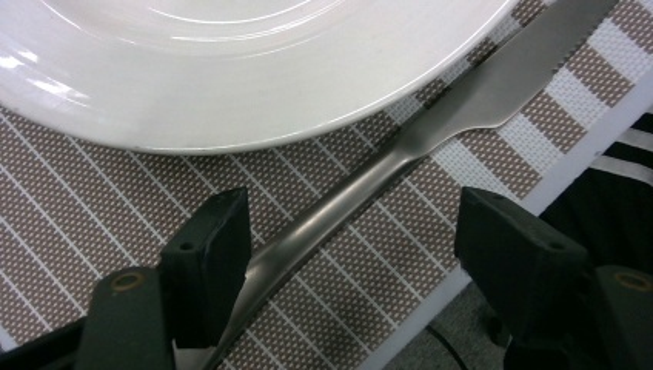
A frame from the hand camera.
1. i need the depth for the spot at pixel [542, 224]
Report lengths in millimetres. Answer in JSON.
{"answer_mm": 73}
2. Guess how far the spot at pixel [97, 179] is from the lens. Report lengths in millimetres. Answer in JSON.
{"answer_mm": 119}
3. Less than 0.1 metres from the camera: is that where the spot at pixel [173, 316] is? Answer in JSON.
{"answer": true}
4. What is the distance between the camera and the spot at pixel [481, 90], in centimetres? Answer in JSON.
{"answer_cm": 11.9}
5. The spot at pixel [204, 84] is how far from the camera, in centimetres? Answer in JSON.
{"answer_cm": 9.2}
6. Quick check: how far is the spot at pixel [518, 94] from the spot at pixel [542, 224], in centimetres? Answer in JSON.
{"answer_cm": 6.6}
